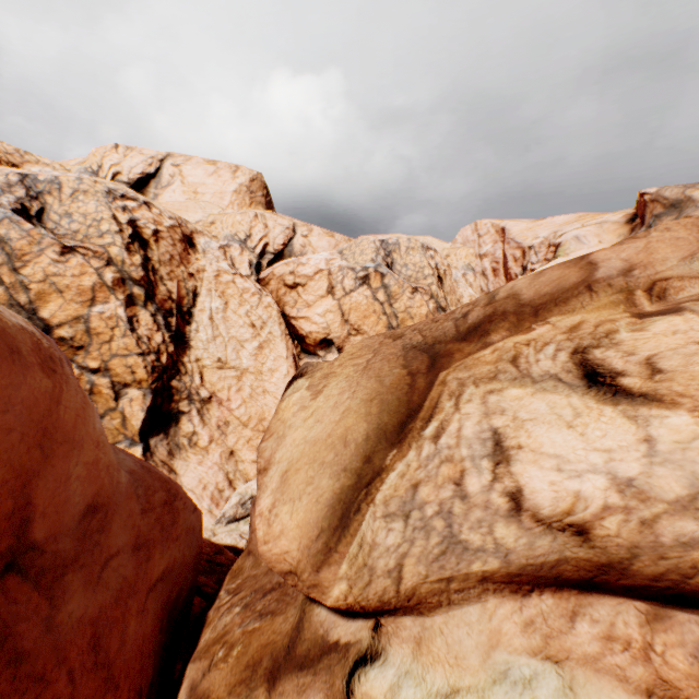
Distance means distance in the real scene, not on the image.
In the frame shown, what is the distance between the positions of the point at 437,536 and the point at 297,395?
11.0ft

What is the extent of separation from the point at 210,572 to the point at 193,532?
9.71 metres

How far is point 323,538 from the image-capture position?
4.04 metres

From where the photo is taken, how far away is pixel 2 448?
146 inches

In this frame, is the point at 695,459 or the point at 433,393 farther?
the point at 433,393

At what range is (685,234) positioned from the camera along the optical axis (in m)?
7.11

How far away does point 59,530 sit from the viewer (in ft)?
14.8

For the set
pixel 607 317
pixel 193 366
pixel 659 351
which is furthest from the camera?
pixel 193 366

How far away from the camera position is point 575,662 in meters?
3.37

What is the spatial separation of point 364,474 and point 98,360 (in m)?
22.6

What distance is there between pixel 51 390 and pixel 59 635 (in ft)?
9.23

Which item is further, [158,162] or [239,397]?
[158,162]

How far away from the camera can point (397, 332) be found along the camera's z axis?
8.70m

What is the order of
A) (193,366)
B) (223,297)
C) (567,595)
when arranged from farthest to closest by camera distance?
(223,297)
(193,366)
(567,595)

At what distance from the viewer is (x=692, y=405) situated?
307 centimetres

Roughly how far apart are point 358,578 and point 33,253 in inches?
977

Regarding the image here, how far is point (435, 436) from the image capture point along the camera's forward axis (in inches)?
189

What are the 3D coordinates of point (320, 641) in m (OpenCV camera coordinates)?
(-0.39, 3.97, 4.75)

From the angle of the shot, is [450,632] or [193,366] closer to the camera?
[450,632]

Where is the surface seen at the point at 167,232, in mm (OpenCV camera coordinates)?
(-13666, -8824, 26266)

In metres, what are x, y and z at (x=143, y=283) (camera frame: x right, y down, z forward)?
(-13.71, -4.40, 23.28)

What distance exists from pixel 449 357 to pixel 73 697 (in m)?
6.64

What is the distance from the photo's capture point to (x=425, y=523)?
3.79m
